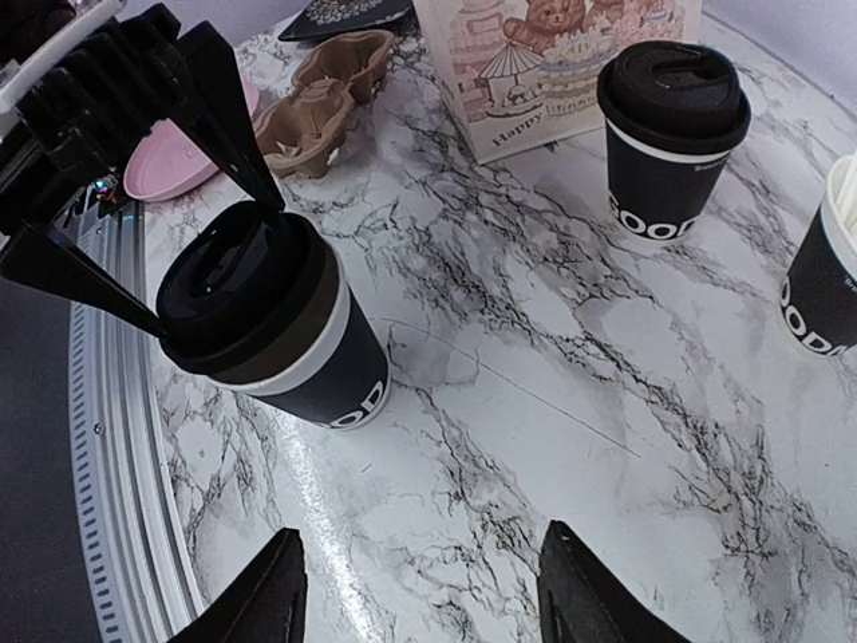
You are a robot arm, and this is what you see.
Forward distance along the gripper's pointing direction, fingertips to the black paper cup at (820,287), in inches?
About 4.2 in, forward only.
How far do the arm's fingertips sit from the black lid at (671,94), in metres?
Something like 0.230 m.
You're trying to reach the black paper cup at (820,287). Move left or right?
Should be right.
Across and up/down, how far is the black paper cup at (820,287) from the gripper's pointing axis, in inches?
Go 8.5 in right and 0.9 in up.
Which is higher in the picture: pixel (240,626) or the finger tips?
The finger tips are higher in the picture.
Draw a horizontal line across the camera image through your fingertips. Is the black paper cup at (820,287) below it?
No.
